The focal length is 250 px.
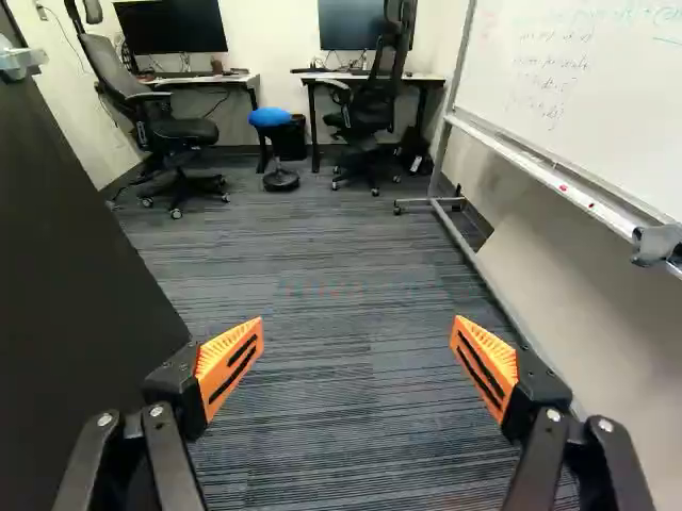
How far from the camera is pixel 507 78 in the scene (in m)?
1.05

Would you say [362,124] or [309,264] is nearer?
[309,264]

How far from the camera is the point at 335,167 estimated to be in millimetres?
2651

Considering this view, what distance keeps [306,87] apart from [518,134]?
2325 millimetres

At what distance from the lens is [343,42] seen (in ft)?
7.29

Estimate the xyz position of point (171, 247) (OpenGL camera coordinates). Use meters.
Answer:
(-1.145, 0.131, -1.620)

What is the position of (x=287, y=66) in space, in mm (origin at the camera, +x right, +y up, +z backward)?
(-604, 1957, -2441)

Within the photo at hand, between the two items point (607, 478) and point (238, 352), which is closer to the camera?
point (607, 478)

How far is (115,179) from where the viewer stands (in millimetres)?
2253

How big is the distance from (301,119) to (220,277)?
6.622ft

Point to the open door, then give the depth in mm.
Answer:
(74, 276), 547 mm

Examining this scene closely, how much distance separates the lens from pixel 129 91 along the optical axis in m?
1.55

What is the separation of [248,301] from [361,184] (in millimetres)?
1554

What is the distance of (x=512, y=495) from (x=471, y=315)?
1296 mm

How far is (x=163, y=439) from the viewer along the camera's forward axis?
0.308ft

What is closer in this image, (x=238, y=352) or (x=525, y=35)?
(x=238, y=352)

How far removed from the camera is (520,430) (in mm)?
110

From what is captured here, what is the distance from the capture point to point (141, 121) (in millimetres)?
1498
